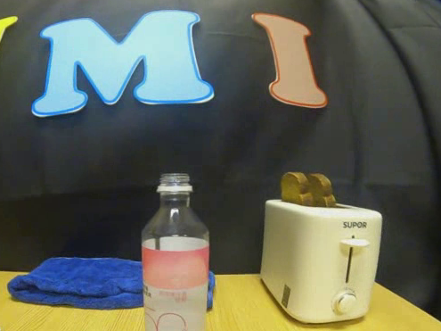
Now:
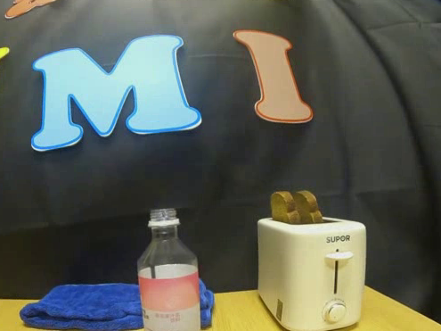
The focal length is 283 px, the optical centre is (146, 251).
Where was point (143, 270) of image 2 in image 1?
[148, 241]
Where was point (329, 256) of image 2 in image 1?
[344, 242]
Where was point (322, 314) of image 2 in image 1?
[331, 303]
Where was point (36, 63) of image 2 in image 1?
[44, 31]
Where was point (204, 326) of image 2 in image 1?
[208, 308]
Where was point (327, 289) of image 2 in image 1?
[339, 277]
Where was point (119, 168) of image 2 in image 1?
[123, 138]
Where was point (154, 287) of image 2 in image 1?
[160, 261]
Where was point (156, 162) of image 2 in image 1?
[163, 134]
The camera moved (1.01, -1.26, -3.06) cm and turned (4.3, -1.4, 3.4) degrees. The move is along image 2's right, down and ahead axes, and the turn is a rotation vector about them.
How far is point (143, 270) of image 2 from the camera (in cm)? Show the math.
In image 1: (148, 241)
Lens distortion: small
With the camera's turn undone = (148, 241) rotated by (-4.3, 1.4, -3.4) degrees = (155, 262)
Disparity in x = 155 - 143 = 12 px
Pixels from centre = 155 - 146 = 9 px
Depth = (focal length × move right - pixels from centre × move ahead) / disparity = (283 × 1.01 - 9 × (-3.06)) / 12 = (285.83 - (-27.54)) / 12 = 313.37 / 12 = 26.1 cm
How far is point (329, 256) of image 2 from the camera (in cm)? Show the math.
In image 1: (344, 242)
Lens distortion: too large to triangulate
Estimated depth ≈ 28.8 cm
